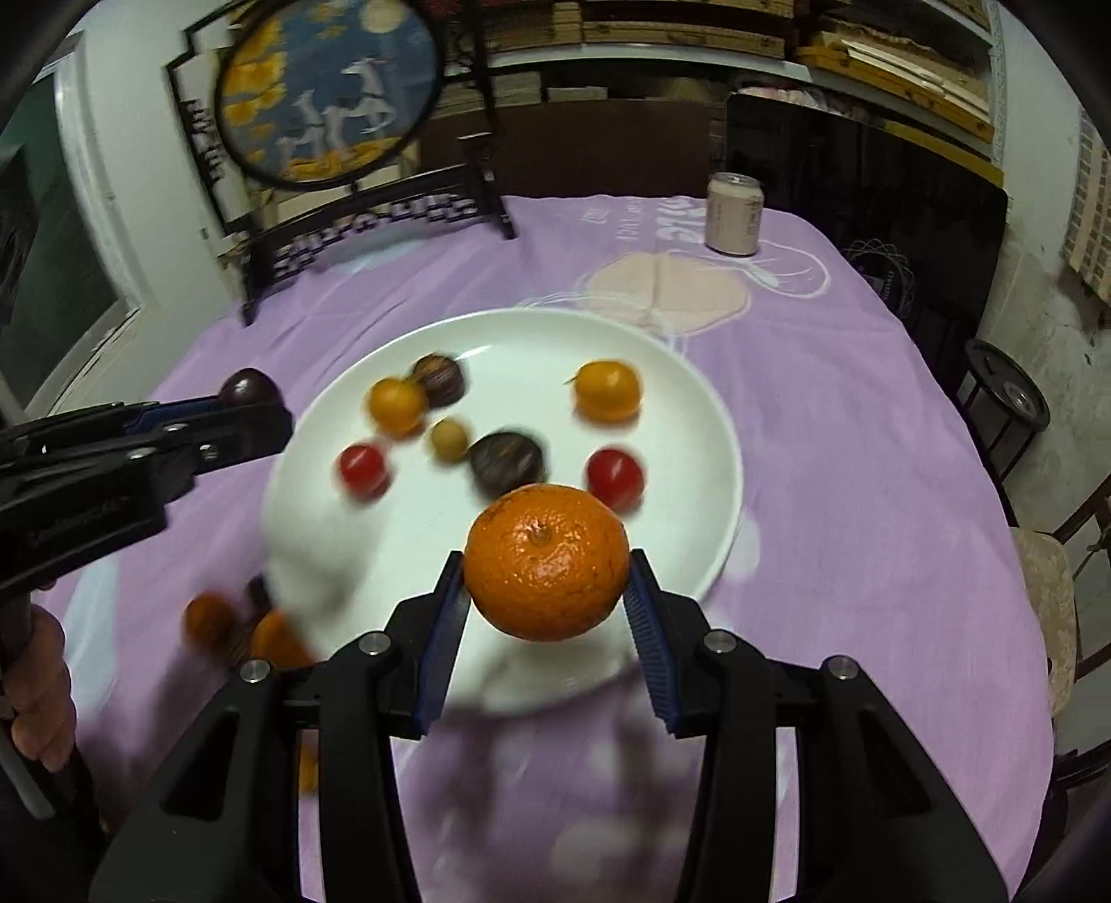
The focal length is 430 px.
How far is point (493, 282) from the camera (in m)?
0.40
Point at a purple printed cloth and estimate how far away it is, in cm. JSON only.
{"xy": [873, 550], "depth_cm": 17.5}
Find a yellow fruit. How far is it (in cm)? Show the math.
Pixel: (607, 387)
Endpoints: (574, 391), (641, 391)
Size in the image = 641 - 574 = 67 px
Physical size: about 3.7 cm
Distance from the camera = focal length * physical size / size in the image = 430 * 3.7 / 67 = 23.7 cm
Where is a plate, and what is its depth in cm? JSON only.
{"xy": [341, 562], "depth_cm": 20.1}
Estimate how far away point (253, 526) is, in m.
0.23
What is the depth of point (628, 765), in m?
0.14
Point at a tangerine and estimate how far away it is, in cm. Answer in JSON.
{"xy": [546, 556], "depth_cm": 10.0}
